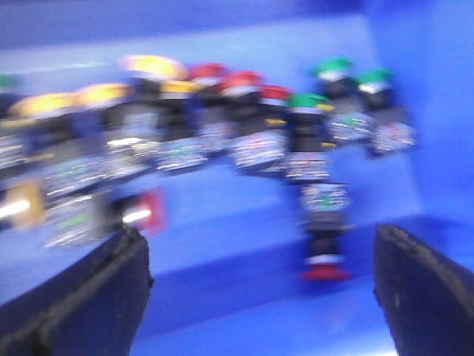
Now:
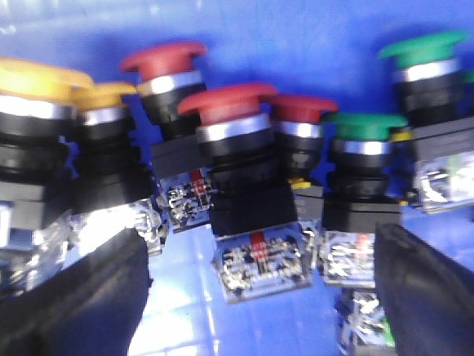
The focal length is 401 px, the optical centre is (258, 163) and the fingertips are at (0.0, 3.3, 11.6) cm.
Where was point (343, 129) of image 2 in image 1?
[294, 101]
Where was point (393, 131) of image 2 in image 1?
[319, 103]
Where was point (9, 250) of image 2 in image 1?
[153, 133]
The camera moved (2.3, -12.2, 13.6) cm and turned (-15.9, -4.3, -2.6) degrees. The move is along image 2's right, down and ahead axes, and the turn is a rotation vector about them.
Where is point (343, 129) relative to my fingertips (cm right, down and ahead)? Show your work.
Same point in image 1: (294, 101)
Lens distortion: small
Corrected for the turn = (294, 101) rotated by (15.9, 4.3, 2.6) degrees = (335, -20)
Disparity in y = -20 − 129 = -149 px
Pixels from centre = -20 − 163 = -183 px
Depth = (focal length × move down − pixels from centre × move ahead) / disparity = (401 × (-12.2) − (-183) × 13.6) / (-149) = (-4892.2 − (-2488.8)) / (-149) = -2403.4 / (-149) = 16.1 cm
Right of the camera = (x − centre x) × depth / focal length = (343 − 258) × 16.1 / 401 = 3.4 cm
Down from the camera = (y − centre y) × depth / focal length = (129 − 163) × 16.1 / 401 = -1.4 cm
From the fingertips = (right, down, depth) − fingertips = (3.4, -1.4, 16.1) − (0.0, 3.3, 11.6) = (3.4, -4.7, 4.5) cm
Between the fingers? no
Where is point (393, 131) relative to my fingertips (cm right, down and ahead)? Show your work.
Same point in image 1: (319, 103)
Lens distortion: small
Corrected for the turn = (319, 103) rotated by (15.9, 4.3, 2.6) degrees = (363, -17)
Disparity in y = -17 − 131 = -148 px
Pixels from centre = -17 − 163 = -180 px
Depth = (focal length × move down − pixels from centre × move ahead) / disparity = (401 × (-12.2) − (-180) × 13.6) / (-148) = (-4892.2 − (-2448)) / (-148) = -2444.2 / (-148) = 16.5 cm
Right of the camera = (x − centre x) × depth / focal length = (393 − 258) × 16.5 / 401 = 5.6 cm
Down from the camera = (y − centre y) × depth / focal length = (131 − 163) × 16.5 / 401 = -1.3 cm
From the fingertips = (right, down, depth) − fingertips = (5.6, -1.3, 16.5) − (0.0, 3.3, 11.6) = (5.6, -4.6, 4.9) cm
Between the fingers? no
